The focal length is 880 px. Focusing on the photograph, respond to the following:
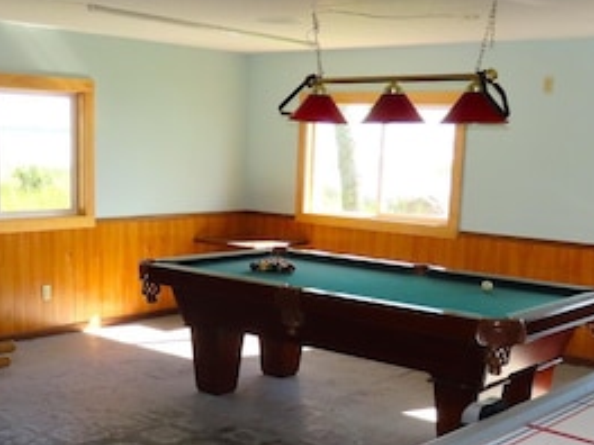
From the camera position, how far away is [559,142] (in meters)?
6.43

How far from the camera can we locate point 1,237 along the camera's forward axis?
6321 millimetres

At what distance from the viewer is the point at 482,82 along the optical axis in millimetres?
4666

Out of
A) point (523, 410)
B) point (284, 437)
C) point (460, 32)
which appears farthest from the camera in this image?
point (460, 32)

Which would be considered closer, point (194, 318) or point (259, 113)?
point (194, 318)

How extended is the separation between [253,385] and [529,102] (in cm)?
292

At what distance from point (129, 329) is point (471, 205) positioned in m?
2.88

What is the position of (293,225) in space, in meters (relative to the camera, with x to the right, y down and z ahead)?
(-0.04, 0.04, 7.89)

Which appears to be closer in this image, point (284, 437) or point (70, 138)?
point (284, 437)

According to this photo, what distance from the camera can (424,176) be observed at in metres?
7.21

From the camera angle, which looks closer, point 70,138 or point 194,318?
point 194,318

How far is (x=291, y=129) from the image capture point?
26.0 feet

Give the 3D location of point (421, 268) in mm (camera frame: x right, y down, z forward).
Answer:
(736, 282, 5253)

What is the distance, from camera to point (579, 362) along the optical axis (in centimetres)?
631

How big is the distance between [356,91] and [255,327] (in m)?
3.23

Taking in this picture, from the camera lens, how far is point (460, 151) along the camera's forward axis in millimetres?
6867

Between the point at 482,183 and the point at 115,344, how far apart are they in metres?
3.02

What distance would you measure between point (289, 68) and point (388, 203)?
61.2 inches

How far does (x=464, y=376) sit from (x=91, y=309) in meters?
3.88

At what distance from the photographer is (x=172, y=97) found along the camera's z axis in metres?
7.56

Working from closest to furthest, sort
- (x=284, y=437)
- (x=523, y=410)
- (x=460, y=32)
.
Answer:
(x=523, y=410) → (x=284, y=437) → (x=460, y=32)

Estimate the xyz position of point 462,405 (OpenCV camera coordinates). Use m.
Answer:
(0.78, 0.87, 4.13)

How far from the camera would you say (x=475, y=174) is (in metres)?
6.82
